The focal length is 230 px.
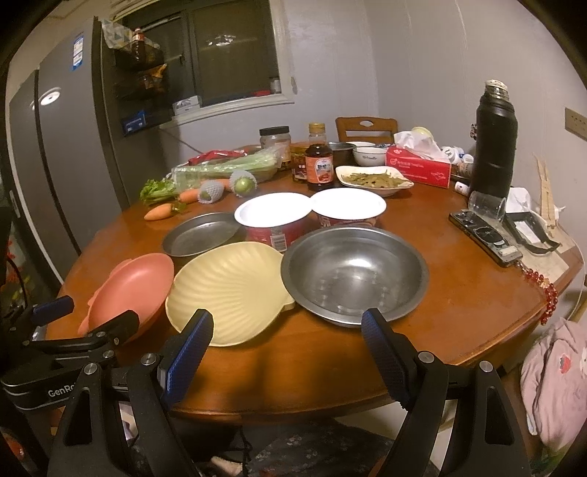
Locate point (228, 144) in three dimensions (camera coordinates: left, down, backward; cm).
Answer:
(41.5, -71.6, -136.7)

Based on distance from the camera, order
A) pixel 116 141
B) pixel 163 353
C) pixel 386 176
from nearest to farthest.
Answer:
pixel 163 353 → pixel 386 176 → pixel 116 141

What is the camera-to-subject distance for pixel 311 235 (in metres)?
0.256

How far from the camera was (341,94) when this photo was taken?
1232 millimetres

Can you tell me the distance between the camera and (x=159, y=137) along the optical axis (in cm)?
119.9

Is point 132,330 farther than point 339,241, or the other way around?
point 339,241

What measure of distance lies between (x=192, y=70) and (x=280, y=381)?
5.711ft

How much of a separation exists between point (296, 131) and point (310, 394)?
5.028 ft

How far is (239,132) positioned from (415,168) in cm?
121.3

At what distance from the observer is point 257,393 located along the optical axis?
0.511ft

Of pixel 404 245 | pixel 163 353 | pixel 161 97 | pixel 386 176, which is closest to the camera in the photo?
pixel 163 353

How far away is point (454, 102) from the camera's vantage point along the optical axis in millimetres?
630

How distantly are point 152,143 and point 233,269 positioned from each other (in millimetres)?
1357

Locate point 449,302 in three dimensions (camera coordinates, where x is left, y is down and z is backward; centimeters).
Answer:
(-17.8, 5.8, -20.2)

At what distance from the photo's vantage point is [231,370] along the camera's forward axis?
174mm

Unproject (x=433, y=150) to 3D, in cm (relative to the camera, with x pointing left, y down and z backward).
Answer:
(-36.2, -25.2, -44.5)

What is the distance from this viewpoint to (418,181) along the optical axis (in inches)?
19.49

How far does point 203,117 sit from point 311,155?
1.193 meters

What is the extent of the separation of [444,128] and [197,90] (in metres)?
1.491

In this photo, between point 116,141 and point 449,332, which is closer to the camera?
point 449,332

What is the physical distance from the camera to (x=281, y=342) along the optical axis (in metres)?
0.196

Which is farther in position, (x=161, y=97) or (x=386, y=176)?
(x=161, y=97)

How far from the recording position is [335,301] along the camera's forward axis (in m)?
0.229
